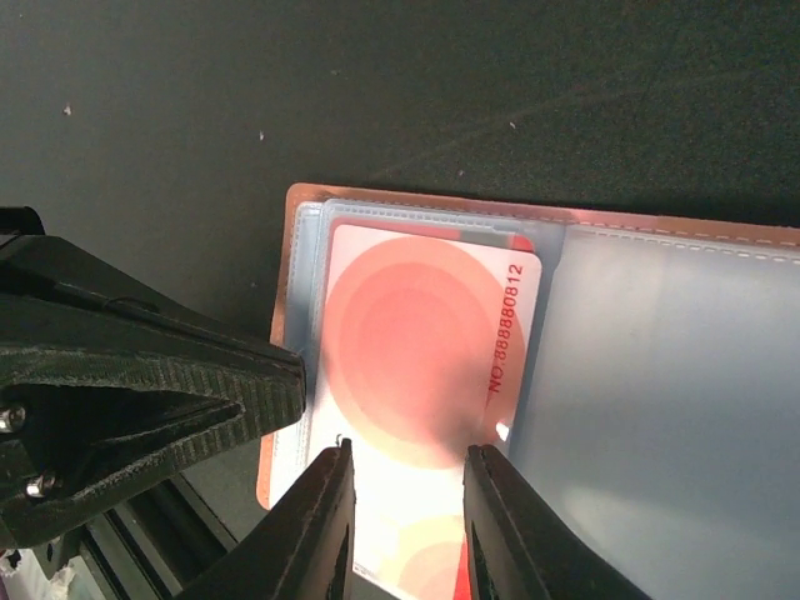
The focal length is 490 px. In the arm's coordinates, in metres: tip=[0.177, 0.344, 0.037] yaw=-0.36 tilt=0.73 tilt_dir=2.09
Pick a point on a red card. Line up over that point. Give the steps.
Red card: pixel (425, 361)
Going straight down, the gripper lands at: (453, 448)
Gap right in the picture ≈ -0.006 m
Gap up in the picture ≈ 0.020 m
Picture right, in the arm's axes = (cos(yaw), sin(yaw)) = (cos(-0.36), sin(-0.36)) = (0.936, -0.352)
Picture up, in the arm's axes = (-sin(yaw), cos(yaw)) = (0.352, 0.936)
Move = gap right · picture right + gap up · picture up = -0.006 · (0.936, -0.352) + 0.020 · (0.352, 0.936) = (0.001, 0.021) m
Target = tip + move = (0.177, 0.344) + (0.001, 0.021) = (0.178, 0.365) m
Length of the move = √(0.001² + 0.021²) = 0.021 m
Lined up already (within 0.02 m)? 0.021 ≥ 0.02, so no
